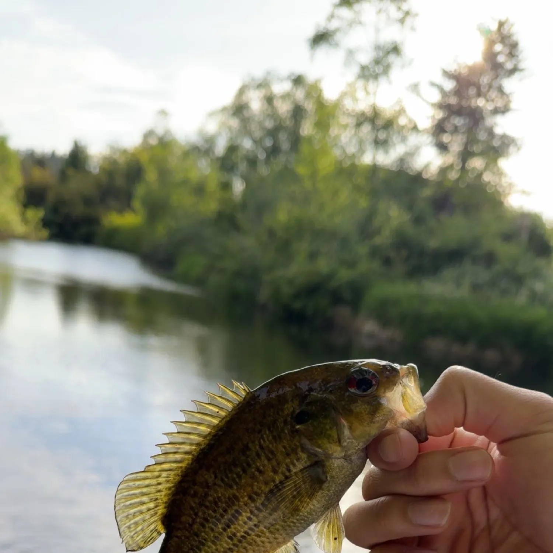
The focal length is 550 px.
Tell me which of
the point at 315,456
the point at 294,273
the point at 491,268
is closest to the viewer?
the point at 315,456

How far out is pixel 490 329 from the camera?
14.1ft

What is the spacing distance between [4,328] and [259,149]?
8.29 m

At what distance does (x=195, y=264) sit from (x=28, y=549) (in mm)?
11266

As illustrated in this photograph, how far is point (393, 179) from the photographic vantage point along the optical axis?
8.34m

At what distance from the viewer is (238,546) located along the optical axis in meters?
0.61

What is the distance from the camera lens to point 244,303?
30.2 feet

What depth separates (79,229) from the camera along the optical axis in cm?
1983

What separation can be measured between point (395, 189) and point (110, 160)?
581 inches

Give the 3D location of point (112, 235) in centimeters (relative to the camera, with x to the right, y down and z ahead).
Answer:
(-588, -147, 1959)

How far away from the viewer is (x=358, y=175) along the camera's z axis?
27.6ft

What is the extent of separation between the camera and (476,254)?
657 cm

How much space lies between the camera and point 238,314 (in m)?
7.88

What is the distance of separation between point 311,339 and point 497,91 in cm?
321

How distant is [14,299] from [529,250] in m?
5.87

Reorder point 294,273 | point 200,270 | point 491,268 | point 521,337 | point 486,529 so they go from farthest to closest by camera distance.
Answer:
point 200,270 > point 294,273 > point 491,268 > point 521,337 > point 486,529

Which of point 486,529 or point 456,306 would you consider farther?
point 456,306

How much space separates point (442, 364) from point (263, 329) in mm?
2929

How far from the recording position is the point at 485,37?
12.5ft

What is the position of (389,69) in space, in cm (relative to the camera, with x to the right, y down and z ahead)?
(127, -231, 610)

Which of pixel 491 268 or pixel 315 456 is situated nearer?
pixel 315 456

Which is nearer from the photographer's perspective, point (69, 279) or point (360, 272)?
point (360, 272)

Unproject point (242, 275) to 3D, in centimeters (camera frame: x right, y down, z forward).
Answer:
(-61, -2, 983)
